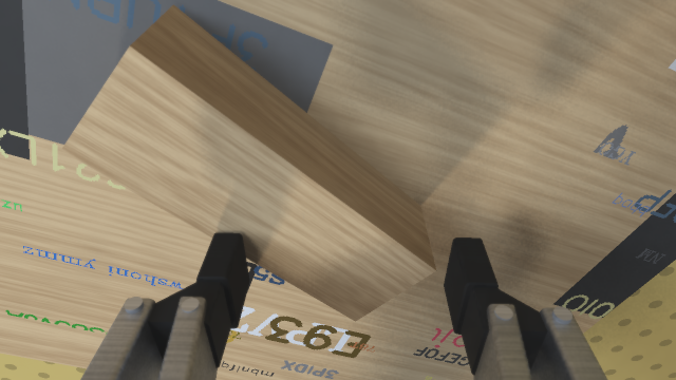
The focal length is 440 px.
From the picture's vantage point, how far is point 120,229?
190 mm

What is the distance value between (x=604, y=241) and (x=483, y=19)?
0.400 feet

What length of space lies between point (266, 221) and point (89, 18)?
0.274 ft

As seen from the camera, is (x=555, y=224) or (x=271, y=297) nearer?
(x=555, y=224)

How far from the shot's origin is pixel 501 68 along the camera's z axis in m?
0.146

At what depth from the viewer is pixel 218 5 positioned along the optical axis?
0.436ft

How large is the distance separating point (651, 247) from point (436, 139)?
12.0 centimetres

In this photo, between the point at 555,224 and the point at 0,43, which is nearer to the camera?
the point at 0,43

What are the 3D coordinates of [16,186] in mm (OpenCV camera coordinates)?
(-129, -1, 175)

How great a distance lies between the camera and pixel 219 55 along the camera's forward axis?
13.4 centimetres

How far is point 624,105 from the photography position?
154 millimetres

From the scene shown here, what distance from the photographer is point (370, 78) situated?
0.148 meters

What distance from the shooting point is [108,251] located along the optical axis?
19.8 cm

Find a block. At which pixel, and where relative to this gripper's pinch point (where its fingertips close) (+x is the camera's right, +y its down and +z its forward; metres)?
[251,169], offset (-0.028, -0.030, -0.019)

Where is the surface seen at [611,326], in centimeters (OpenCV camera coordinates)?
(14.8, 7.4, 23.6)

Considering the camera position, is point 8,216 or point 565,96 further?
point 8,216

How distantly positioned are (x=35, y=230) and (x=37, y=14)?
0.099 meters

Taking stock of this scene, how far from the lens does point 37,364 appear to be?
25.6 cm
